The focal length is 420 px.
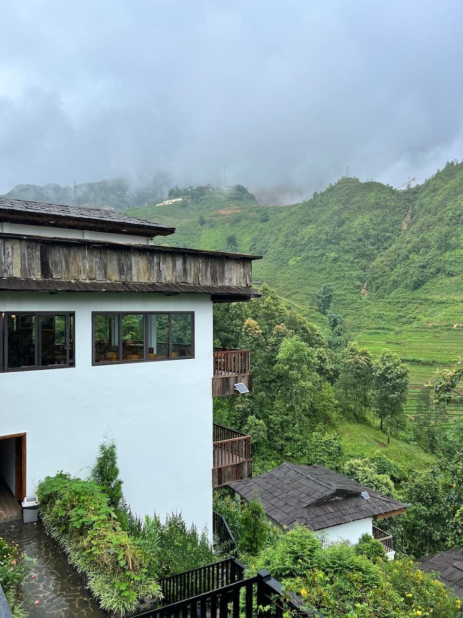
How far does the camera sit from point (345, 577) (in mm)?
5352

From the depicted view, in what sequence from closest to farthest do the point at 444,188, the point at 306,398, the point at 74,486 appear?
1. the point at 74,486
2. the point at 306,398
3. the point at 444,188

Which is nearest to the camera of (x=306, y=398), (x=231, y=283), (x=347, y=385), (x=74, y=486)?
(x=74, y=486)

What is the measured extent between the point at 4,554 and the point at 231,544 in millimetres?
6457

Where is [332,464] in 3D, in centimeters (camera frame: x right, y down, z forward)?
(589, 903, 2433)

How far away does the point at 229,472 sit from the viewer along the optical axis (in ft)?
33.3

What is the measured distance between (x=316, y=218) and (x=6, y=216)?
66317mm

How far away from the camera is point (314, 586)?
393 centimetres

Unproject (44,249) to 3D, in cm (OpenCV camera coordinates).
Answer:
(-323, -103, 722)

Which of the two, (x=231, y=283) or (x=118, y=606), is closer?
(x=118, y=606)

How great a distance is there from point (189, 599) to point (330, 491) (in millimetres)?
11578

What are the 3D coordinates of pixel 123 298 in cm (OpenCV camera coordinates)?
(-217, -21, 835)

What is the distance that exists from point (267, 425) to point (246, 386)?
17.3 metres

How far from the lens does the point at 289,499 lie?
1390 cm

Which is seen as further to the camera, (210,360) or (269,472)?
(269,472)

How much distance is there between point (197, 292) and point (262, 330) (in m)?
20.2

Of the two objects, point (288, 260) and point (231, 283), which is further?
point (288, 260)

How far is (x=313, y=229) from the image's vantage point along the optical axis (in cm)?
6762

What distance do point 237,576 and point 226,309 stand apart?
24504 mm

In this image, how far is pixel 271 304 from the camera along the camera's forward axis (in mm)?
30078

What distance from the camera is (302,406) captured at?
2755 centimetres

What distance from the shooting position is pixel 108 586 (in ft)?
16.4

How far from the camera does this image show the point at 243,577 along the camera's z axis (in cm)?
428
